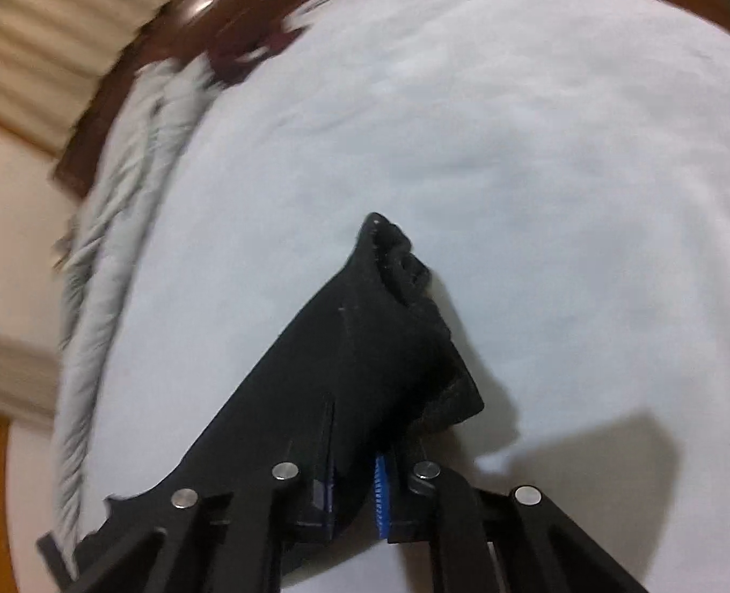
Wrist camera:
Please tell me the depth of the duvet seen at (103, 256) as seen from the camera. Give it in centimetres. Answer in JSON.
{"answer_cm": 77.5}
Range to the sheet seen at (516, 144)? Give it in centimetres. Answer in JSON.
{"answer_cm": 21.8}
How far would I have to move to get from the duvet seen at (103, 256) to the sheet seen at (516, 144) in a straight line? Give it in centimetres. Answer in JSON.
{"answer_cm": 108.0}
